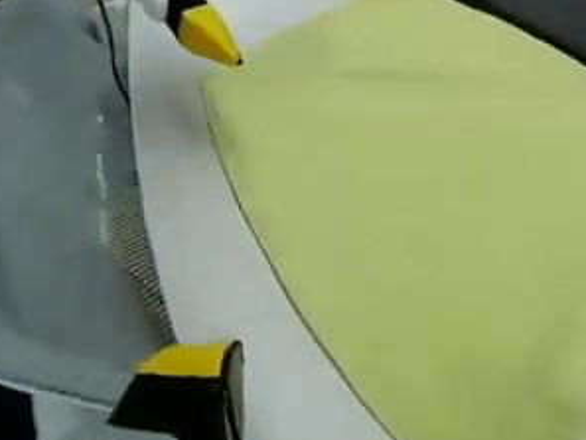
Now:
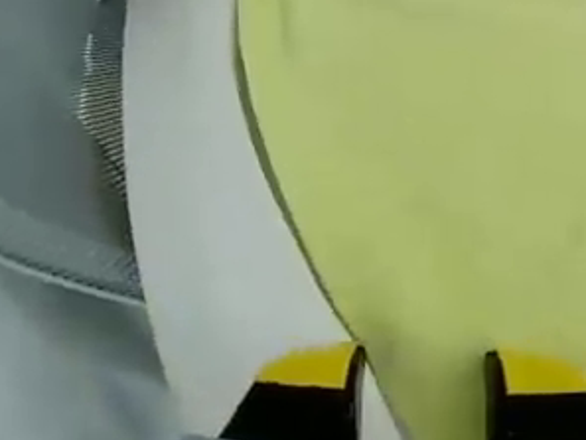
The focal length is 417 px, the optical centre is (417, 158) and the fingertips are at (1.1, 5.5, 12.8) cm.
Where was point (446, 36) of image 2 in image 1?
[423, 145]
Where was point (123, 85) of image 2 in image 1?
[144, 214]
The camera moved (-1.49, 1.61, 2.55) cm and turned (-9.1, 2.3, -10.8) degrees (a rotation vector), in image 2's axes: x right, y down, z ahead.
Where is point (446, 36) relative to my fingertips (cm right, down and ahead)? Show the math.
In image 1: (423, 145)
Lens distortion: too large to triangulate
Estimated depth ≈ 19.8 cm
Right of the camera ≈ 1.4 cm
Down from the camera ≈ -6.0 cm
Offset = (right, down, depth) − fingertips = (1.4, -6.0, 19.8) − (1.1, 5.5, 12.8) = (0.3, -11.5, 7.0) cm
Between the fingers? no
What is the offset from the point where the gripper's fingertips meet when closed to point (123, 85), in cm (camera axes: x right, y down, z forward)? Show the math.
In image 1: (144, 214)
Lens distortion: too large to triangulate
Estimated depth ≈ 18.1 cm
Right of the camera ≈ -15.8 cm
Down from the camera ≈ -3.9 cm
Offset = (right, down, depth) − fingertips = (-15.8, -3.9, 18.1) − (1.1, 5.5, 12.8) = (-16.9, -9.4, 5.3) cm
Between the fingers? no
